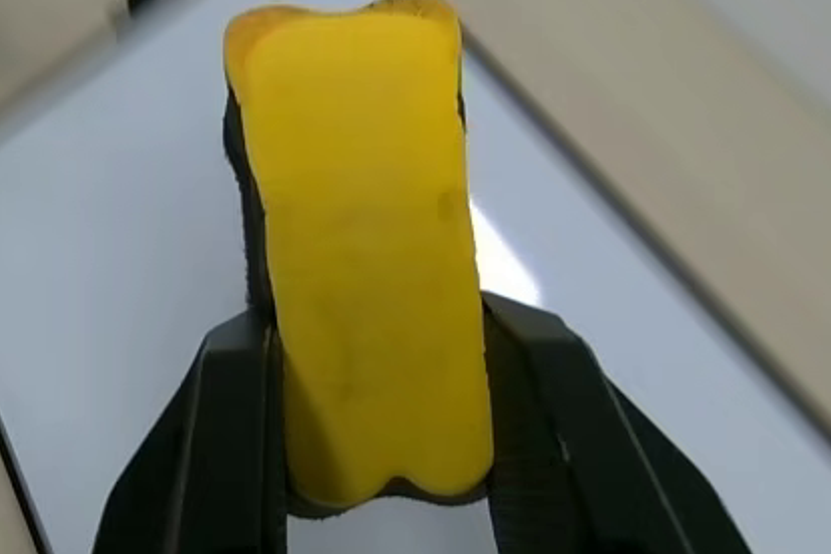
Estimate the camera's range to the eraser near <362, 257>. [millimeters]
85 mm
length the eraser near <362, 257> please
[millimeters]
53 mm
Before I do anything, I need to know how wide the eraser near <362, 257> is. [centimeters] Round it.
2 cm
